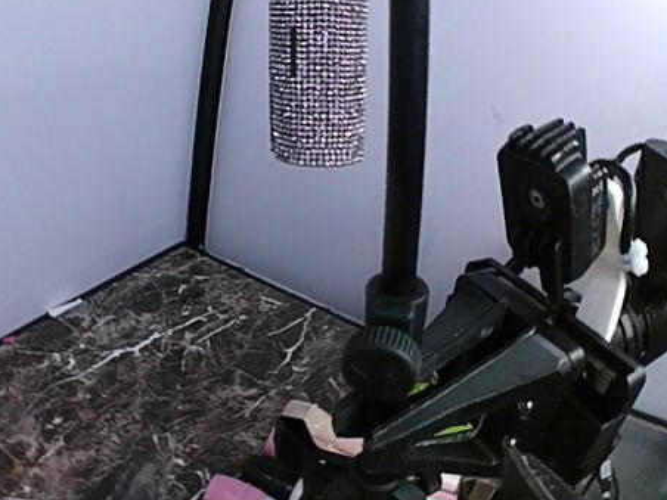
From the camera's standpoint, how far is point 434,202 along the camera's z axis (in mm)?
789

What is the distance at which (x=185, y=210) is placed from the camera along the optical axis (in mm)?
982

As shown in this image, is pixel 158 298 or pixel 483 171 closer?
pixel 483 171

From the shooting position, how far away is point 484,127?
27.98 inches

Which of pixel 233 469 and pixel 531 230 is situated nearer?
pixel 531 230

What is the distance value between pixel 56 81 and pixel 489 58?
60.9 cm

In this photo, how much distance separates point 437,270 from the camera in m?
0.830

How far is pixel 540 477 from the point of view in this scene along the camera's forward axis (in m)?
0.082

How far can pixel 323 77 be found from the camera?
0.573 feet

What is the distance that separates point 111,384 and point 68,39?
47.3 centimetres

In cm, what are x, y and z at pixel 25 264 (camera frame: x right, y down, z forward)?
(-45.4, 2.7, 65.4)

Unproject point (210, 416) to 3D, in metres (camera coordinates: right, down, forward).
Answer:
(-0.156, 0.215, 0.614)

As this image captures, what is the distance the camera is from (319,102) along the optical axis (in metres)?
0.179

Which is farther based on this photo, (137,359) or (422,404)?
(137,359)

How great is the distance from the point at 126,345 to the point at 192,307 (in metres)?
0.144

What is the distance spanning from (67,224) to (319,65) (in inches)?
26.41

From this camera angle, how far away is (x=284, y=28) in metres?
0.171

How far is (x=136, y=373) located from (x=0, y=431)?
0.681ft

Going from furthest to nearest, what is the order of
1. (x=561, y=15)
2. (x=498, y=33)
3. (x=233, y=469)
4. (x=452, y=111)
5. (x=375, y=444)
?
(x=452, y=111) → (x=498, y=33) → (x=561, y=15) → (x=233, y=469) → (x=375, y=444)

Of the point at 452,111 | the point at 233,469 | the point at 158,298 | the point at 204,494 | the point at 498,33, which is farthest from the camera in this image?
the point at 158,298

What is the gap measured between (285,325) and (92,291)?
1.081 feet

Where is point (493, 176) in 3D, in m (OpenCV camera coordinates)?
(0.241, -0.109, 0.730)

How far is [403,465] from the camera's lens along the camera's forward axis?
0.566 feet
